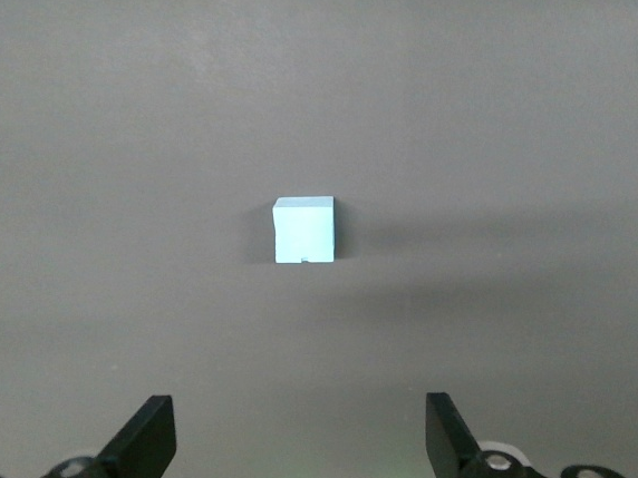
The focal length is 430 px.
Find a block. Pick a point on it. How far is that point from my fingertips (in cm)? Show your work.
Where the fingertips would meet: at (302, 422), depth ≈ 16.4 cm
Block: at (305, 226), depth ≈ 43.7 cm
Ahead = object depth - fingertip depth = 43.7 - 16.4 = 27.3 cm
Right of the fingertips ≈ -1.4 cm
Down from the fingertips ≈ -9.5 cm
Total distance = sqrt(ahead^2 + right^2 + down^2) = sqrt(27.3^2 + (-1.4)^2 + (-9.5)^2) = 28.9 cm
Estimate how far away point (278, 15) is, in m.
0.439
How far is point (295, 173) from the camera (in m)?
0.486
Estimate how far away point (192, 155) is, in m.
0.480
